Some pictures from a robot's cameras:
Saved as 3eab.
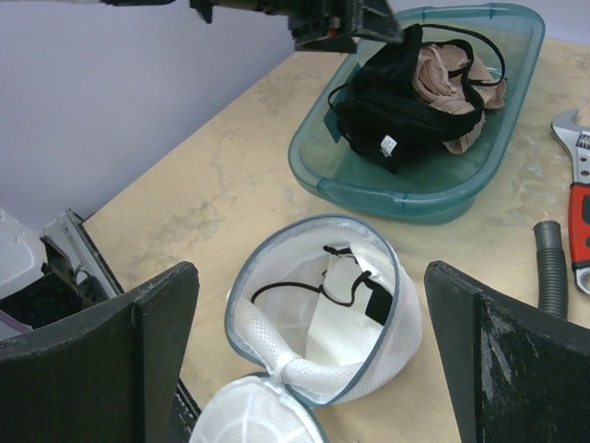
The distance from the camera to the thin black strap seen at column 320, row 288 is 44 centimetres.
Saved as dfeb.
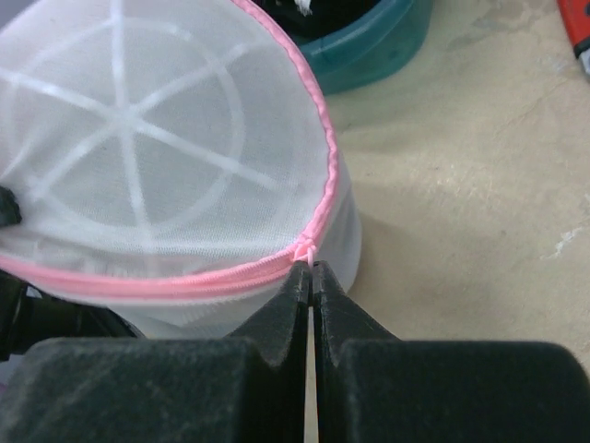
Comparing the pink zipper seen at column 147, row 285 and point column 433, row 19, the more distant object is point column 433, row 19.
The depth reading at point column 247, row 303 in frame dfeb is 16 centimetres.
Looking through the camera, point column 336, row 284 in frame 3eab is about 42 centimetres away.
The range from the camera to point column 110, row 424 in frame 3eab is 9 centimetres.
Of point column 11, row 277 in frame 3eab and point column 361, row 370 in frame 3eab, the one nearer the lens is point column 361, row 370 in frame 3eab.
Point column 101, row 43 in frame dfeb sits 16 centimetres from the camera.
